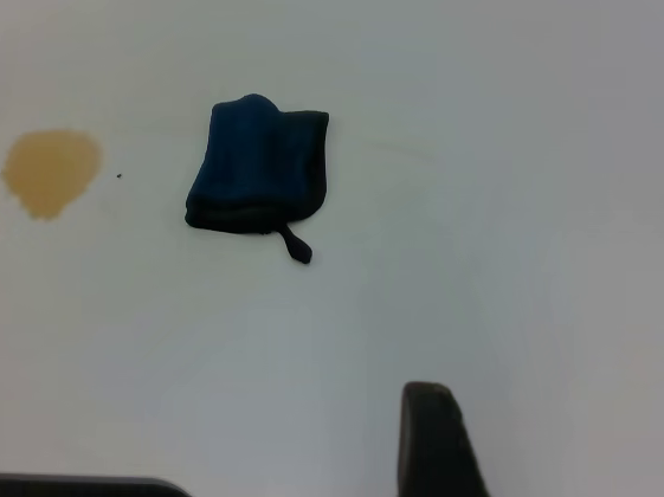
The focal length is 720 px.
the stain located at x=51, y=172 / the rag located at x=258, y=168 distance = 7.0 in
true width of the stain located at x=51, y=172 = 3.2 in
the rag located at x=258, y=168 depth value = 22.3 in
